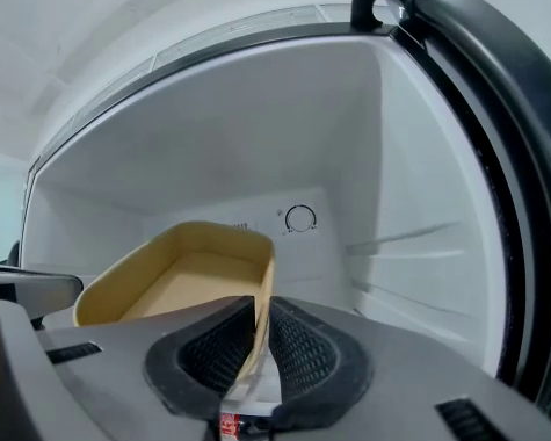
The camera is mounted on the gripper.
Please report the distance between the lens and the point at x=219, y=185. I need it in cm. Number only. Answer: 22.2
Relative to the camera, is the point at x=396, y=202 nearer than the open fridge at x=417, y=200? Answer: no
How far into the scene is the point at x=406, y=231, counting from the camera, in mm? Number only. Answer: 98
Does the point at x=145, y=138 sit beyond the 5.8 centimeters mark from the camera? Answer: yes
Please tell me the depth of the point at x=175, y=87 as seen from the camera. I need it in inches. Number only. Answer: 3.3
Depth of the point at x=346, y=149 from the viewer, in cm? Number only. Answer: 16.1
